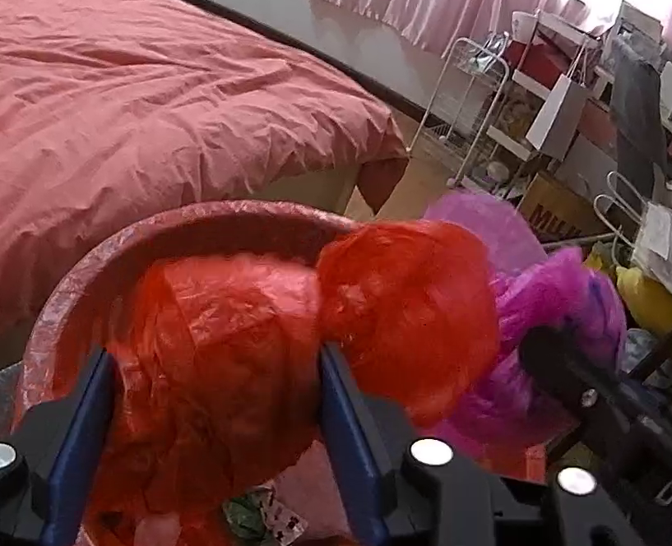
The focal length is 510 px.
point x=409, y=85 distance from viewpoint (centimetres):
240.9
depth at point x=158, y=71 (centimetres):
96.1
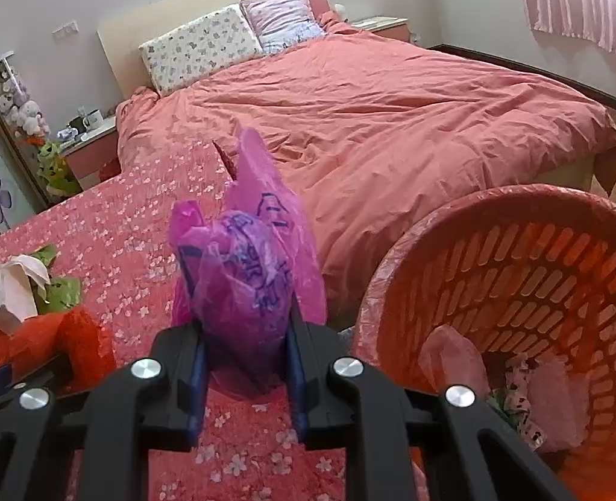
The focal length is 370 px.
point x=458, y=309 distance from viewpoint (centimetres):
36.1
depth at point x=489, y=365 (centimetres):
40.5
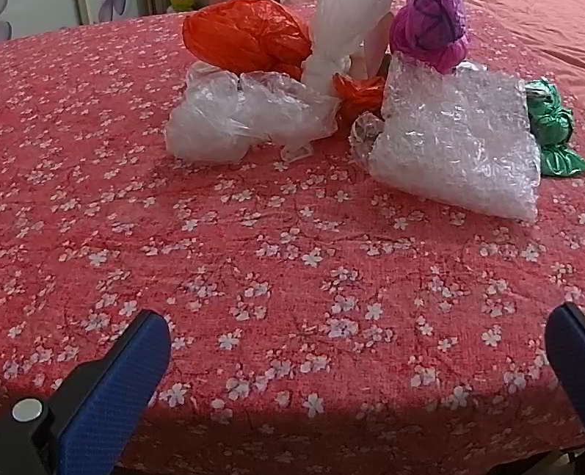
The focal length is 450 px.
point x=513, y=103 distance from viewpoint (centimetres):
27.8
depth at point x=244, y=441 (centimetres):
20.5
